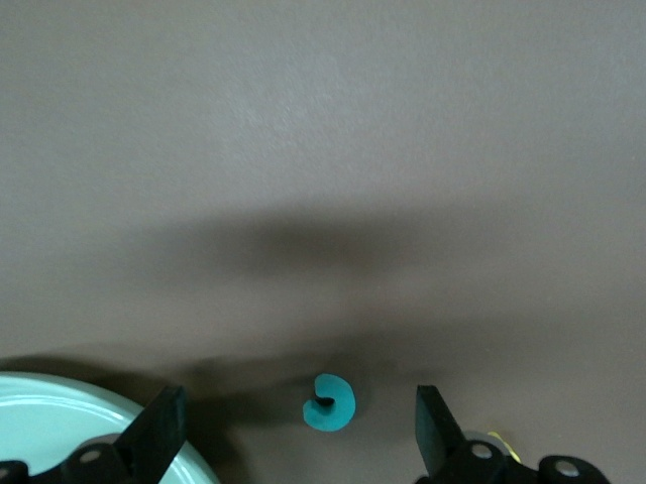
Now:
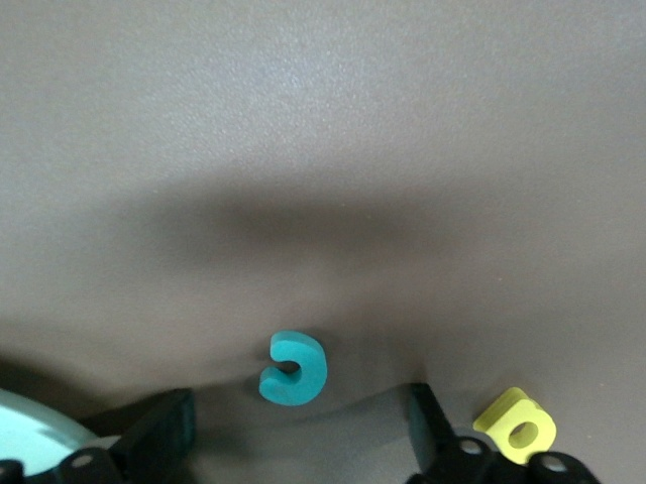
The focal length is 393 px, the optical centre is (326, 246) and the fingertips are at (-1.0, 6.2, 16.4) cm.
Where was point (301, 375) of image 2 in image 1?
[335, 407]
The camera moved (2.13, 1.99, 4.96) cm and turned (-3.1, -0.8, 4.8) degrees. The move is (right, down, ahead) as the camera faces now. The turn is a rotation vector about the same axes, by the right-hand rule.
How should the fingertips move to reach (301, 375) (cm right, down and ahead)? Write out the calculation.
Match in image 1: (335, 407)
Lens distortion: small
Corrected for the turn = (335, 407) rotated by (3.1, 0.8, -4.8) degrees = (353, 381)
Shift in x = 353 − 301 = 52 px
Pixels from centre = 353 − 326 = 27 px
Depth = (focal length × move right − pixels from centre × move ahead) ÷ shift = (393 × 2.13 − 27 × 4.96) ÷ 52 = (837.09 − 133.92) ÷ 52 = 703.17 ÷ 52 = 13.5 cm
Right of the camera = (x − centre x) × depth ÷ focal length = (301 − 326) × 13.5 ÷ 393 = -0.9 cm
Down from the camera = (y − centre y) × depth ÷ focal length = (375 − 246) × 13.5 ÷ 393 = 4.4 cm
From the fingertips = (right, down, depth) − fingertips = (-0.9, 4.4, 13.5) − (-1.0, 6.2, 16.4) = (0.1, -1.8, -2.9) cm
If I closed now, would that point be between the fingertips? no
